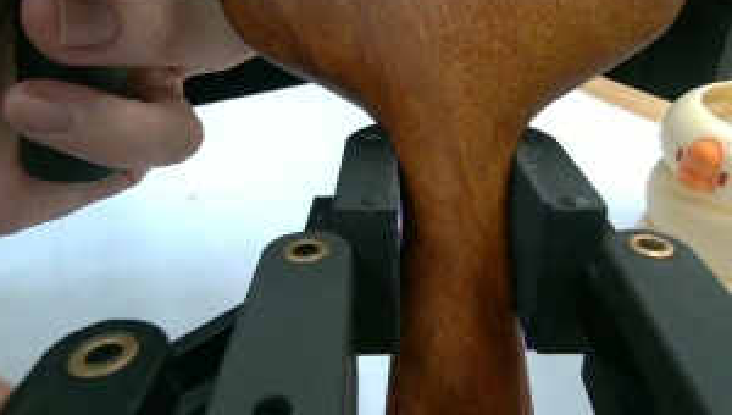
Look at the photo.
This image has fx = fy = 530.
**Does the camera see the spot at (101,145) from a shorter distance than the handle at (455,291)? Write 1 for yes and 0 for no.**
0

**Does the camera see the spot at (345,113) from a shorter distance than the spot at (115,233)? Write 1 for yes and 0 for no.**
0

**Does the camera see the spot at (398,318) from a shorter distance than the spot at (201,281)? Write 1 for yes and 0 for no.**
1

**Does the camera see the spot at (184,279) from a shorter distance than the spot at (84,167)? Write 1 for yes and 0 for no.**
0

**How distant is the handle at (455,291) from the spot at (345,113) in millimetres?**
392

